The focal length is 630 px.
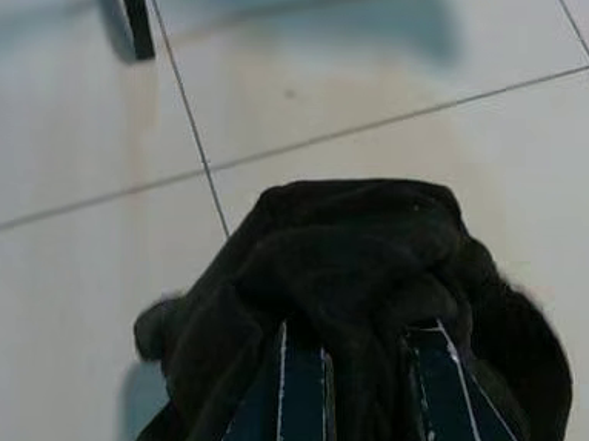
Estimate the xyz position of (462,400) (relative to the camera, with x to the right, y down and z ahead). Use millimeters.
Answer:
(21, 22, 76)

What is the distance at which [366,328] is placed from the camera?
9.1 cm

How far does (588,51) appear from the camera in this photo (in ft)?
3.030

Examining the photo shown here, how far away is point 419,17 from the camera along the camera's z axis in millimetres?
914

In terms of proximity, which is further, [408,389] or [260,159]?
[260,159]

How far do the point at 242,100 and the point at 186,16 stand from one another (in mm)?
153

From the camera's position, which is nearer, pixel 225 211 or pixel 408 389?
pixel 408 389

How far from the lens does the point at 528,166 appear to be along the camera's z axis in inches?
33.90

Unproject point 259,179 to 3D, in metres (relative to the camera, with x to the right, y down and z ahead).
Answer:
(-0.046, -0.055, 0.819)

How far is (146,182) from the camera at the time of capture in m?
0.804

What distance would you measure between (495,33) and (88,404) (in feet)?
2.473

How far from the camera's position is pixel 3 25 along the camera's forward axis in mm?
863

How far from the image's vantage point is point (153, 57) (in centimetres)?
85.8

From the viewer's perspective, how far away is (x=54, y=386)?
2.358 ft

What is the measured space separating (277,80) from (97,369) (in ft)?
1.454

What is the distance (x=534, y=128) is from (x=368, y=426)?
2.874 ft
